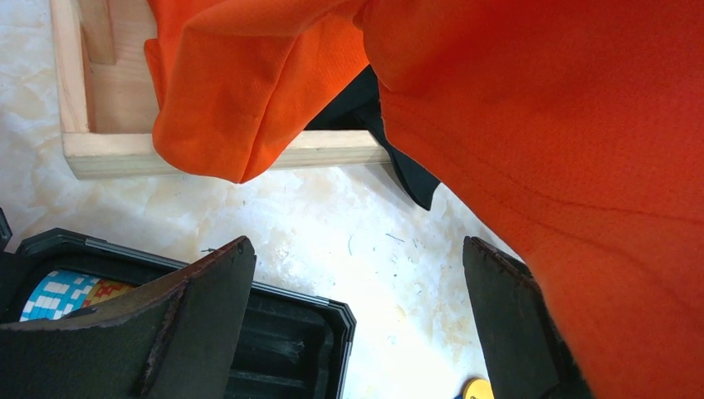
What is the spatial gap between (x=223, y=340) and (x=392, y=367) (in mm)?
262

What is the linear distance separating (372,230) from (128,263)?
216 millimetres

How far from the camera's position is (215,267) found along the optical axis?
0.357 ft

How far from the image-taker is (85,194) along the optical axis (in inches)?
10.15

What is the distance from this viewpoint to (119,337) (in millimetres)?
65

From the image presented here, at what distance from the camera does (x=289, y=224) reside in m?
0.33

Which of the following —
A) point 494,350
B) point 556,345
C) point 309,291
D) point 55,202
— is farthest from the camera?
point 309,291

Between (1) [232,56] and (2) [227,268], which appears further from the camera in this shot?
(1) [232,56]

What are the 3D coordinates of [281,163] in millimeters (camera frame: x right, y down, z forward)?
(-69, -32, 322)

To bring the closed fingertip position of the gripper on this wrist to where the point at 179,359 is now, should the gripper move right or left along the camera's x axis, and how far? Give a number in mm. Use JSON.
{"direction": "left", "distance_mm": 44}

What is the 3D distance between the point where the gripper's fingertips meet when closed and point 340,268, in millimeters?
197

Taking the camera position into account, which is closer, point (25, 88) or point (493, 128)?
point (493, 128)

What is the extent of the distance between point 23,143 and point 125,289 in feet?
0.44

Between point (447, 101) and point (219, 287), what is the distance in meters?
0.09

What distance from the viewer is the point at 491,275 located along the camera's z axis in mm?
117

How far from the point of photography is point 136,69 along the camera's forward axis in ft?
0.96

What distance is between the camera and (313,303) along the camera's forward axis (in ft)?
0.88

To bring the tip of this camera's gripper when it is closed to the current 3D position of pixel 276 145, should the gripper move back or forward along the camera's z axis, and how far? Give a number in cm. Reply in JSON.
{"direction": "forward", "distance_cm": 6.5}

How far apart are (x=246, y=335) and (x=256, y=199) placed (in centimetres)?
11.4

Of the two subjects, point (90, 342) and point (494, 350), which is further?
point (494, 350)

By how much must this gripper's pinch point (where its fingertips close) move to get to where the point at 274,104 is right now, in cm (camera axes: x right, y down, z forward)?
(-4.2, -6.7, 3.0)

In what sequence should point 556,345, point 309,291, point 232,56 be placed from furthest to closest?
1. point 309,291
2. point 232,56
3. point 556,345

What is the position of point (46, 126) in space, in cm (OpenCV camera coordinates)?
(-22.6, -5.3, 25.7)

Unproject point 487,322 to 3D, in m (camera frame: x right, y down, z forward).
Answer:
(0.044, 0.041, 0.120)

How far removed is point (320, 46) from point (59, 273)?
0.20 metres

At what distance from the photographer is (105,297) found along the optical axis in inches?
8.35

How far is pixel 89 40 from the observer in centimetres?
25.4
